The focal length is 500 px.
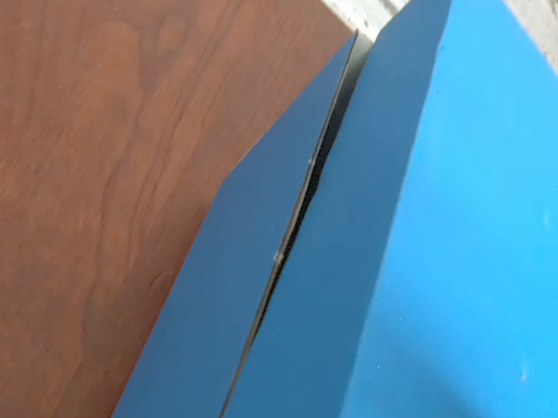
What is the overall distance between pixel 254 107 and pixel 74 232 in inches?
5.16

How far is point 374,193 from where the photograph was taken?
0.116 metres

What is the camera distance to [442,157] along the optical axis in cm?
11.8

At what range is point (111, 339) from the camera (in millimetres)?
230

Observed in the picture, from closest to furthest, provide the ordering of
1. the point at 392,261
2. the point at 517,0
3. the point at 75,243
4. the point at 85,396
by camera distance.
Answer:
the point at 392,261, the point at 85,396, the point at 75,243, the point at 517,0

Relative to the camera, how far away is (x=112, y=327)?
9.13 inches

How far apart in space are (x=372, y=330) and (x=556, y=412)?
0.210 ft

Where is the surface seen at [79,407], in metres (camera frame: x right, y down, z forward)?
(-0.081, 0.078, 0.213)

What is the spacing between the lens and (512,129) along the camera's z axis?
0.139 metres

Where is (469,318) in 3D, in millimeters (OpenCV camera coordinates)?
(43, 23, 107)

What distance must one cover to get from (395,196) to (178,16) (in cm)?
24.8

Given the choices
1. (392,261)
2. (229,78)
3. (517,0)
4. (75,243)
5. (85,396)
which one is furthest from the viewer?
(517,0)

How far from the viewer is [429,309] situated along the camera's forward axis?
0.329ft

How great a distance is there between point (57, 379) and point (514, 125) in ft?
0.639

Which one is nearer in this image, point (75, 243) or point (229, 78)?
point (75, 243)

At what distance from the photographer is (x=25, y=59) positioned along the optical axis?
0.872 feet

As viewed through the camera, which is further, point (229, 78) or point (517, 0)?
point (517, 0)

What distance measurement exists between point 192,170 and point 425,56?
17.4 centimetres

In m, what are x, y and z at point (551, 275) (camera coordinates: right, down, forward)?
(0.077, 0.017, 0.130)

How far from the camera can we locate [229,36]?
33.6 centimetres

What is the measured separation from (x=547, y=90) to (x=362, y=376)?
0.398 feet

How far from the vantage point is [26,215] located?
0.774 feet
